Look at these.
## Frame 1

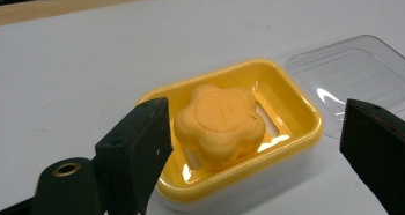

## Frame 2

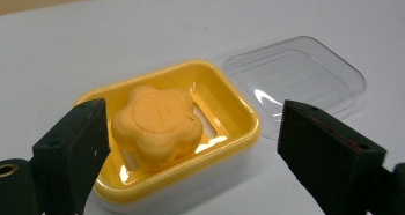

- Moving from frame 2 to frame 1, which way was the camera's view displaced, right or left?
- Left.
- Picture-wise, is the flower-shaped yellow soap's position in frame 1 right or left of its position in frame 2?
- Right.
